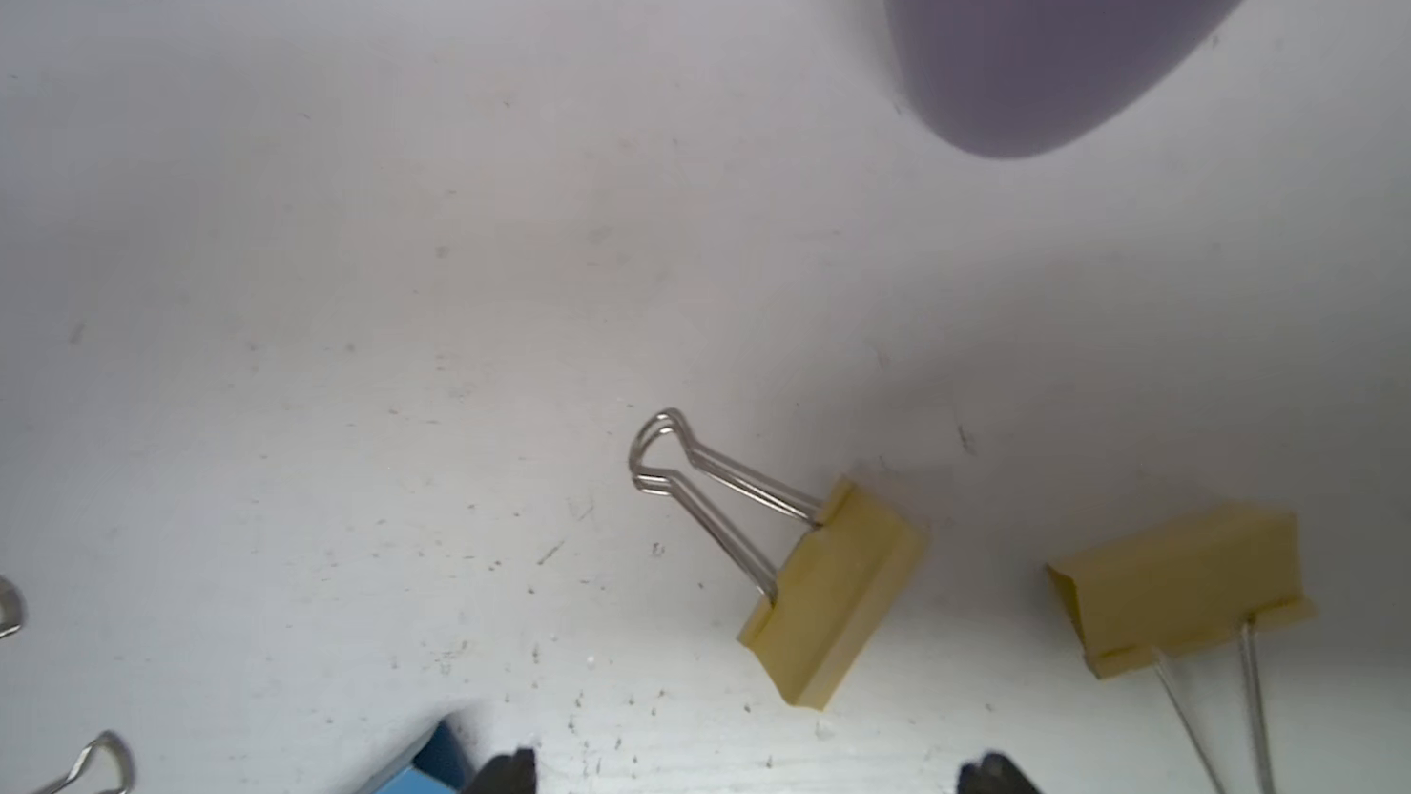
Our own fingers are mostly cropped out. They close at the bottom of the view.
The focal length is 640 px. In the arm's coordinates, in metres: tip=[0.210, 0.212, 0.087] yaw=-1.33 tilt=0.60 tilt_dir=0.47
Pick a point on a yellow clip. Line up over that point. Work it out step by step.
Yellow clip: at (825, 602)
Spot straight below the gripper: (786, 671)
Error right in the image ~ 0.010 m
Error up in the image ~ 0.016 m
Image right, in the arm's axes = (cos(yaw), sin(yaw)) = (cos(-1.33), sin(-1.33)) = (0.238, -0.971)
Image up, in the arm's axes = (-sin(yaw), cos(yaw)) = (0.971, 0.238)
Move = error right * image right + error up * image up = 0.010 * (0.238, -0.971) + 0.016 * (0.971, 0.238) = (0.018, -0.006) m
Target = tip + move = (0.210, 0.212) + (0.018, -0.006) = (0.228, 0.206) m
Length of the move = sqrt(0.018**2 + (-0.006)**2) = 0.019 m
Lined up to begin with (within 0.02 m)? 0.019 < 0.02, so yes
